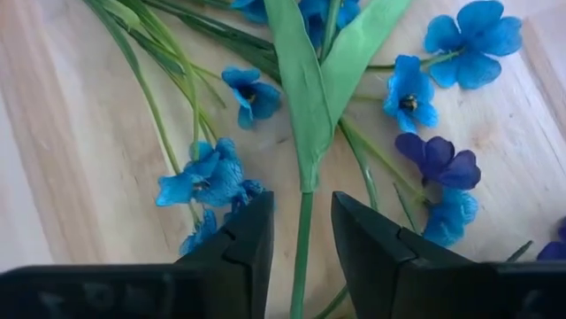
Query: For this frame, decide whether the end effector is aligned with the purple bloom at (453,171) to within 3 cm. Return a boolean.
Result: False
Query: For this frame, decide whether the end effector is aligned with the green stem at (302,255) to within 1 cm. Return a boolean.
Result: False
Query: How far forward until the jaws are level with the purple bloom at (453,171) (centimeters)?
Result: Roughly 1.1 cm
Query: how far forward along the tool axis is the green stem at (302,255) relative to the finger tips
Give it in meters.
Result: Roughly 0.007 m
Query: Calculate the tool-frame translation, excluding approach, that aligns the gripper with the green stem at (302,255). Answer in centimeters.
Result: 0.2 cm to the left; 2.9 cm down
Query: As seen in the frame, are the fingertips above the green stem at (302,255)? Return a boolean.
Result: True
